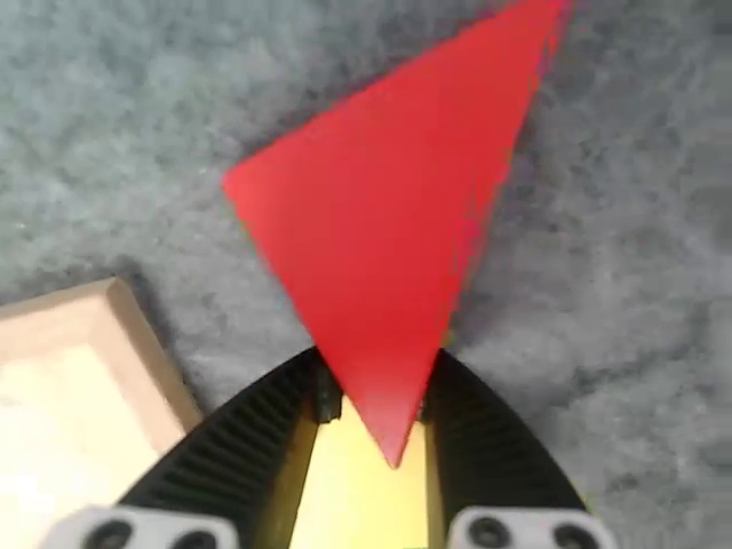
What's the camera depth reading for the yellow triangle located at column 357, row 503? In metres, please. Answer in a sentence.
From the lens, the yellow triangle located at column 357, row 503 is about 0.148 m away.
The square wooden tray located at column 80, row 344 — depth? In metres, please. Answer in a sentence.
Measured from the camera, the square wooden tray located at column 80, row 344 is 0.122 m away.
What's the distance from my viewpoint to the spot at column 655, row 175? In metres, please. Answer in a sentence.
Looking through the camera, the spot at column 655, row 175 is about 0.105 m away.
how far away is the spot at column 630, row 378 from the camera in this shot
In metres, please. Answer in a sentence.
The spot at column 630, row 378 appears at a camera distance of 0.127 m.
